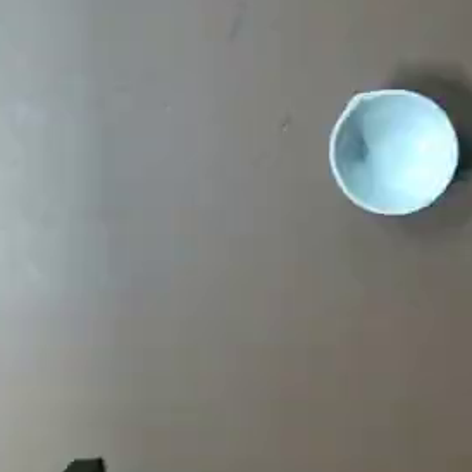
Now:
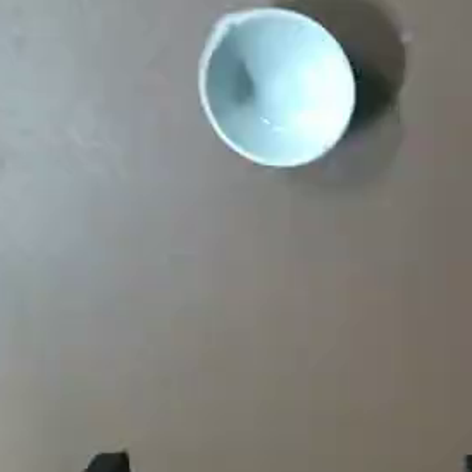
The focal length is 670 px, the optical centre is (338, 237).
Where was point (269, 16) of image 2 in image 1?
[391, 95]
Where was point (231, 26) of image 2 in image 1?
[360, 103]
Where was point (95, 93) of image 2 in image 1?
[228, 155]
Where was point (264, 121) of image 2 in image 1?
[375, 179]
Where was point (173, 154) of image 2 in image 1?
[291, 206]
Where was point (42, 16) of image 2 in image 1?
[190, 92]
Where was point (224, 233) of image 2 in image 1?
[329, 272]
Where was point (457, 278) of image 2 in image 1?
out of view
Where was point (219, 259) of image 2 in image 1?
[322, 295]
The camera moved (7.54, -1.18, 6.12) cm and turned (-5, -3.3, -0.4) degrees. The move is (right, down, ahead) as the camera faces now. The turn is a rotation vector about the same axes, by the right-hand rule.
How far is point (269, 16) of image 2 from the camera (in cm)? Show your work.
In image 1: (391, 95)
Lens distortion: small
Without the rotation = (391, 95) rotated by (5, 3.3, 0.4) degrees = (433, 32)
Disparity in x = 433 − 269 = 164 px
Pixels from centre = 433 − 338 = 95 px
Depth = (focal length × move right − pixels from centre × move ahead) / disparity = (670 × 7.54 − 95 × 6.12) / 164 = (5051.8 − 581.4) / 164 = 4470.4 / 164 = 27.3 cm
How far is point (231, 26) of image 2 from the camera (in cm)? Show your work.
In image 1: (360, 103)
Lens distortion: small
Without the rotation = (360, 103) rotated by (5, 3.3, 0.4) degrees = (401, 41)
Disparity in x = 401 − 231 = 170 px
Pixels from centre = 401 − 338 = 63 px
Depth = (focal length × move right − pixels from centre × move ahead) / disparity = (670 × 7.54 − 63 × 6.12) / 170 = (5051.8 − 385.56) / 170 = 4666.24 / 170 = 27.4 cm
